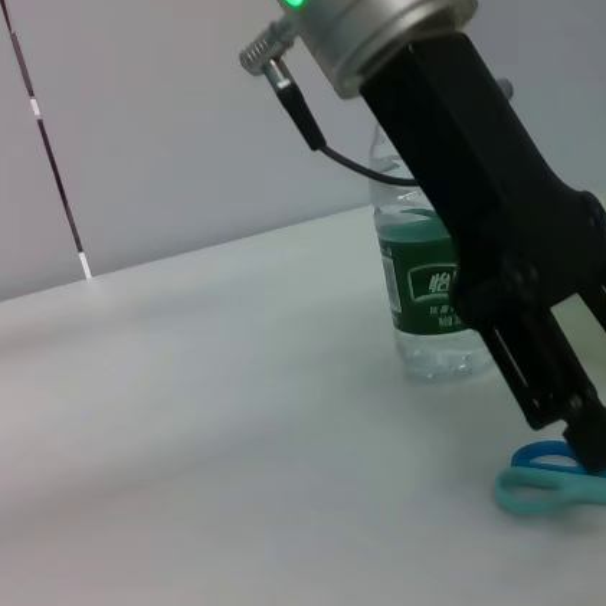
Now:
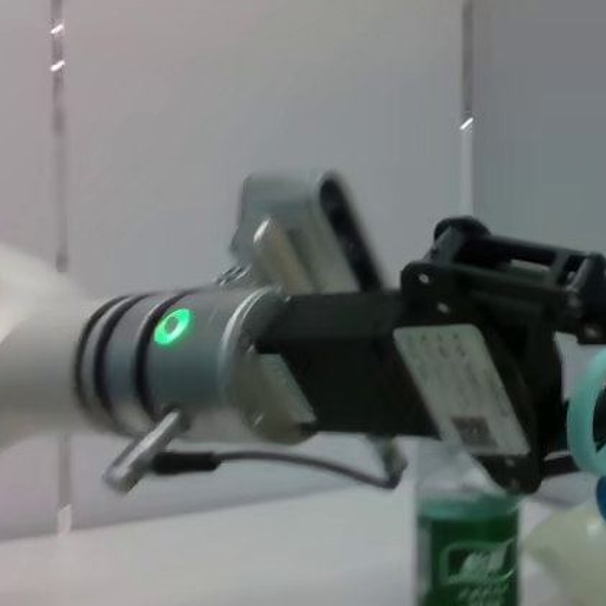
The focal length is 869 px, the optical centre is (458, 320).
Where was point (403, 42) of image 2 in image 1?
out of view
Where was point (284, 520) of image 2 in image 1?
[292, 245]
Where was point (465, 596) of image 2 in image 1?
[436, 313]
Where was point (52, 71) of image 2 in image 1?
out of view
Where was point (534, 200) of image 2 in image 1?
out of view
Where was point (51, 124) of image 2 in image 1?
out of view
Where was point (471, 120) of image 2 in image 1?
out of view
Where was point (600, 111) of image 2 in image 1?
out of view
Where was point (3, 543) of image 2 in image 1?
[29, 295]
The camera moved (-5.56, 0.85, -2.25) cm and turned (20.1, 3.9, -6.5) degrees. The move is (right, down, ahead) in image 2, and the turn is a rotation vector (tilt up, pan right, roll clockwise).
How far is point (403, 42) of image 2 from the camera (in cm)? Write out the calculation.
Same point in image 1: out of view, so can't triangulate
Depth by eye: about 89.5 cm
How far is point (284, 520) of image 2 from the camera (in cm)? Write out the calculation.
Same point in image 1: (292, 245)
Lens distortion: small
Corrected for the turn = (292, 245) rotated by (-20.1, -3.9, 6.5) degrees = (216, 533)
Shift in x = 216 - 284 = -68 px
Pixels from centre = 216 - 458 = -242 px
Depth = (focal length * move right - pixels from centre * move ahead) / shift = (869 * (-5.56) - (-242) * (-2.25)) / (-68) = (-4831.64 - 544.5) / (-68) = -5376.14 / (-68) = 79.1 cm
